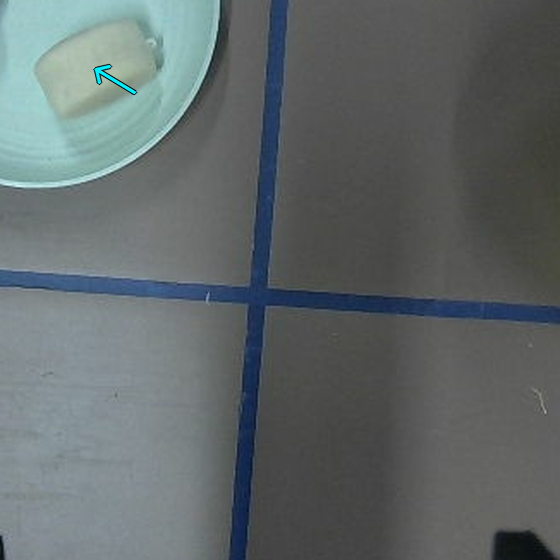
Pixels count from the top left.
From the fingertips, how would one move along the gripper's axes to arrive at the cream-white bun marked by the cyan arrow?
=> 5.7 centimeters to the left, then 13.4 centimeters up, then 27.6 centimeters forward
